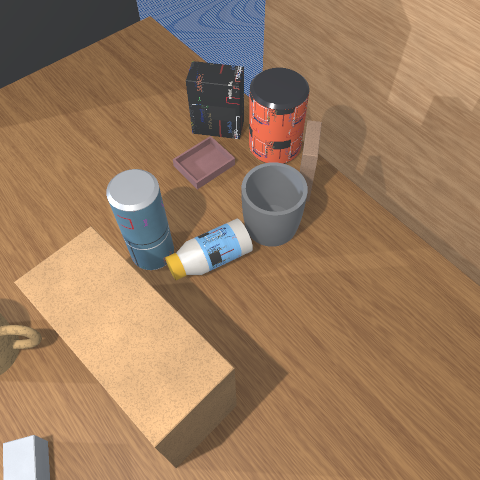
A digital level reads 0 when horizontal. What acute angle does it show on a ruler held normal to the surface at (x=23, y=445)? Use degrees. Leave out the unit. 90
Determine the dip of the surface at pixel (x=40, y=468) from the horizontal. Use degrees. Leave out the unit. 89
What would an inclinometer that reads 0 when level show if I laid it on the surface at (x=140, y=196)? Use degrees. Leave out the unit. 1
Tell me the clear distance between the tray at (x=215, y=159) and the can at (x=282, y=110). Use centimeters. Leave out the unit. 3
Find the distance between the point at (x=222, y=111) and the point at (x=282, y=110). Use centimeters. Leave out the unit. 11
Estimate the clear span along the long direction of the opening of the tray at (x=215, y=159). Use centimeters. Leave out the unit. 6
